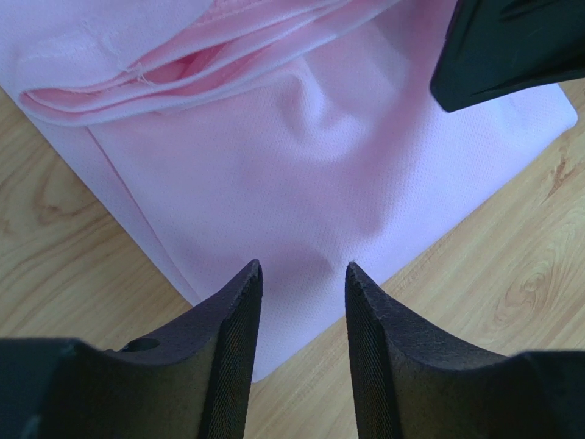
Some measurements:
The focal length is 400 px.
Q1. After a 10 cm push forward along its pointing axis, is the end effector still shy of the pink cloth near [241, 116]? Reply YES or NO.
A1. NO

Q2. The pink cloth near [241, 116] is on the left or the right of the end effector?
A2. Easy: left.

